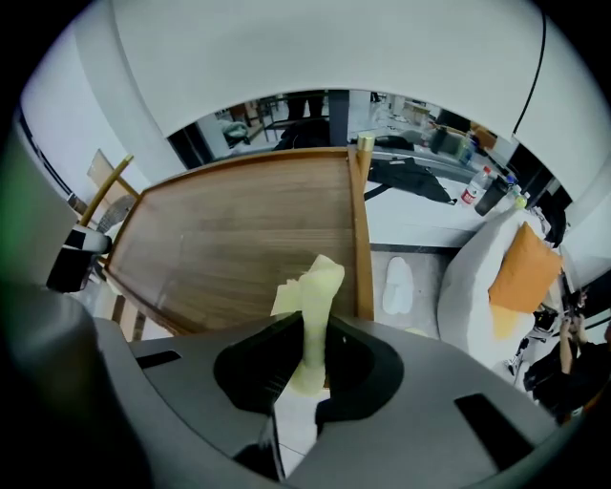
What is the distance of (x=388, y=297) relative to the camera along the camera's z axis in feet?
2.25

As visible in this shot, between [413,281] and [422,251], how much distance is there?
8.12 inches

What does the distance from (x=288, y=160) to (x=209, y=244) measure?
7.19 inches

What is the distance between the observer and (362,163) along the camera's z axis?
21.2 centimetres

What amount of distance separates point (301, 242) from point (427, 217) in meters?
0.73

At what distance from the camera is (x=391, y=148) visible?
691mm

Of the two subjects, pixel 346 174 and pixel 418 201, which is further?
pixel 418 201

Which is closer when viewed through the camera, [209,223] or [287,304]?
[287,304]

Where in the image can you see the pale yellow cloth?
(314,286)

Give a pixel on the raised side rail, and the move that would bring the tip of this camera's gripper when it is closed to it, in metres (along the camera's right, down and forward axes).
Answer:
[361,229], offset (0.058, -0.068, 0.036)

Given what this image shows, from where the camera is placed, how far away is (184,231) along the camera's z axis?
18.8 centimetres

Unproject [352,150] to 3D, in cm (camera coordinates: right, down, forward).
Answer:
(7.0, -15.6, 21.1)

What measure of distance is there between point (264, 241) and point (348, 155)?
7.11 inches

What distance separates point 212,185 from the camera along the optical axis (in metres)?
0.23

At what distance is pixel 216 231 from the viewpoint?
178mm

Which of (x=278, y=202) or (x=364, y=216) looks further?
(x=278, y=202)

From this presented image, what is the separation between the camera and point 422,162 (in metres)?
0.59

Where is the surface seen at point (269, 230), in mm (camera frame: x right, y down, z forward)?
(-49, -16, 167)

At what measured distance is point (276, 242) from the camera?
0.16 m
